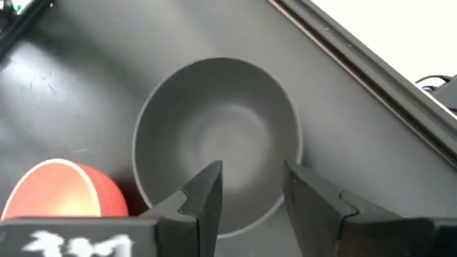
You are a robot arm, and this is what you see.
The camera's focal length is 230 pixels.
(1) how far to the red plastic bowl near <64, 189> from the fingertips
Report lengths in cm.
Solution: Around 28.0 centimeters
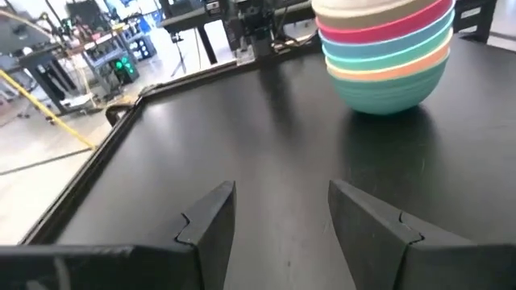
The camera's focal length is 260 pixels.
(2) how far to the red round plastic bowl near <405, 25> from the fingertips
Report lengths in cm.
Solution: Around 24.1 centimeters
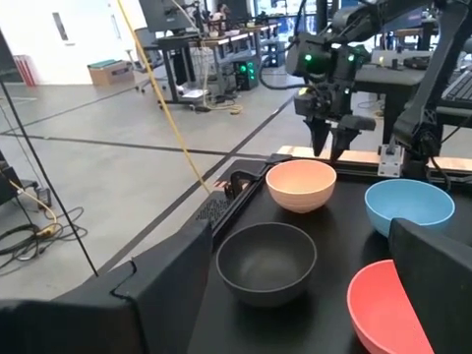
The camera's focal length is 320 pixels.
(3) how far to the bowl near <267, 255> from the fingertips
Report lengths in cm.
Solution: Around 44.1 centimeters
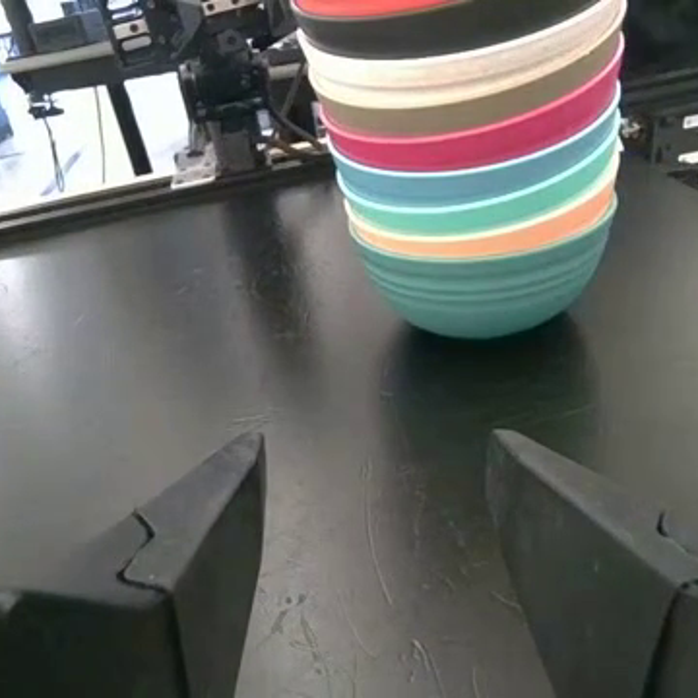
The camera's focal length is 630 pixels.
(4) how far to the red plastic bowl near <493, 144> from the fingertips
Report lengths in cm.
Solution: Around 19.9 centimeters
